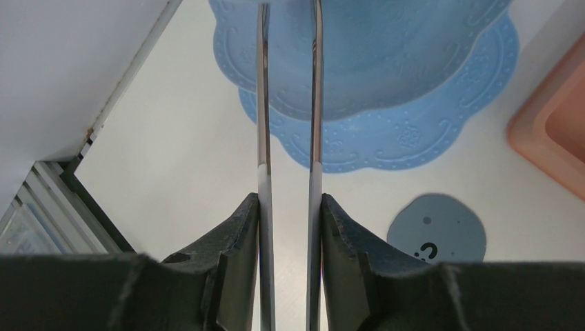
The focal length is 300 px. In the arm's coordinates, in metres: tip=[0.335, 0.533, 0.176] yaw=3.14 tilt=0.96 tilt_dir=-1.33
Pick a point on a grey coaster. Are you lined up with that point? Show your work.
Grey coaster: at (437, 232)
Going straight down, the gripper lands at: (345, 185)
Error right in the picture ≈ 0.085 m
Error up in the picture ≈ -0.043 m
Picture right, in the arm's axes = (cos(yaw), sin(yaw)) = (cos(3.14), sin(3.14)) = (-1.000, 0.002)
Picture up, in the arm's axes = (-sin(yaw), cos(yaw)) = (-0.002, -1.000)
Move = error right · picture right + error up · picture up = 0.085 · (-1.000, 0.002) + (-0.043) · (-0.002, -1.000) = (-0.085, 0.043) m
Goal = tip + move = (0.335, 0.533) + (-0.085, 0.043) = (0.250, 0.576) m
Length of the move = √((-0.085)² + 0.043²) = 0.095 m
Lined up (within 0.02 m)? 0.095 ≥ 0.02, so no
